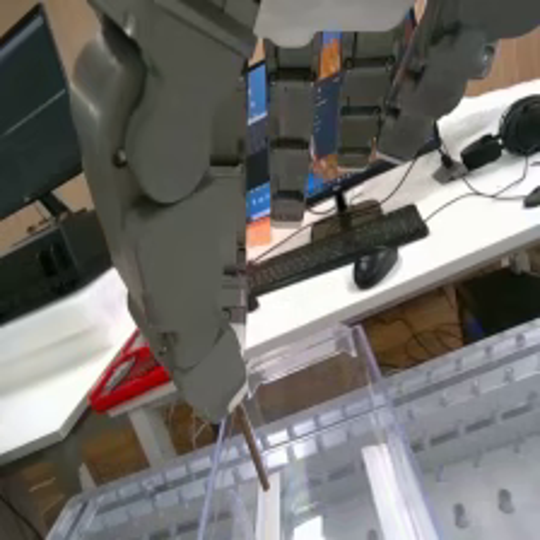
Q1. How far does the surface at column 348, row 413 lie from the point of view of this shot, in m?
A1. 0.271 m

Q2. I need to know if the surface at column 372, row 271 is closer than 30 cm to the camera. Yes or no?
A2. no

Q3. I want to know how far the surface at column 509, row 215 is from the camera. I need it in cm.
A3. 59.9 cm

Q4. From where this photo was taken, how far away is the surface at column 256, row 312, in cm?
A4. 71.3 cm

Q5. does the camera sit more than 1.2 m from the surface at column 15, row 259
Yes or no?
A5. no

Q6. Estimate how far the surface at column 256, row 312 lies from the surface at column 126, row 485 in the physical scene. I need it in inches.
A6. 16.7 in

